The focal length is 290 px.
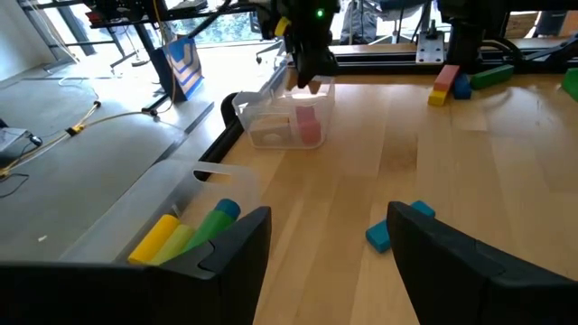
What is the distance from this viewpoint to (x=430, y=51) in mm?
601

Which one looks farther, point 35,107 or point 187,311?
point 35,107

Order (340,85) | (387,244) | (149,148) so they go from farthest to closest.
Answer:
(149,148), (340,85), (387,244)

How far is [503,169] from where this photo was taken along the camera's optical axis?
0.360 meters

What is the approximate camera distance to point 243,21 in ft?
10.738

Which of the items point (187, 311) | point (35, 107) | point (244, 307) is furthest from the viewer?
point (35, 107)

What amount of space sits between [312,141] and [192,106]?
7.826 ft

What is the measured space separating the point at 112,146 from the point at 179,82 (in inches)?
31.94

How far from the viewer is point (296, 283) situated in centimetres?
29.0

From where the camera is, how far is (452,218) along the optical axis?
1.046ft

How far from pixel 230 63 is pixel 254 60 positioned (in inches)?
10.69

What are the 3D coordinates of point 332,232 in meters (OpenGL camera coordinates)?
(0.047, -0.076, -0.330)

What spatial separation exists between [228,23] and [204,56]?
47.3 cm

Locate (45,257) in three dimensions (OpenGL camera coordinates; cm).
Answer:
(-128.4, -48.2, -150.9)

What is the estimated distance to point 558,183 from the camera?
330 millimetres

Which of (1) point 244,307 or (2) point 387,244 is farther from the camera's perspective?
(2) point 387,244

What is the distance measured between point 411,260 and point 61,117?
3595 millimetres

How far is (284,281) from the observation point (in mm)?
295

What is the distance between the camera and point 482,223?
12.13 inches

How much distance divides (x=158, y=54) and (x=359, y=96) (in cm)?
252.9

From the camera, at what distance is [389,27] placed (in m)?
2.600

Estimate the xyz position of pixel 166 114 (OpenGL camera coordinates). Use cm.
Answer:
(-109.6, 45.1, -255.5)

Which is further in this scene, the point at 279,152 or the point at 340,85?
the point at 340,85
